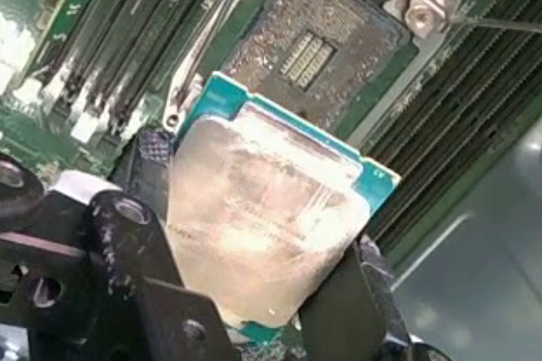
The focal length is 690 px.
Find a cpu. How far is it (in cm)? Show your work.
Position in the image: (268, 223)
Endpoints: (174, 138), (333, 268)
Apparent size = sqrt((333 - 174)^2 + (268 - 138)^2) = 205 px
Real size: about 4.4 cm
Depth = focal length * real size / apparent size = 690 * 4.4 / 205 = 14.8 cm
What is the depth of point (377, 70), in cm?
25.3
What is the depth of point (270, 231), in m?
0.144
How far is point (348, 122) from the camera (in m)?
0.266
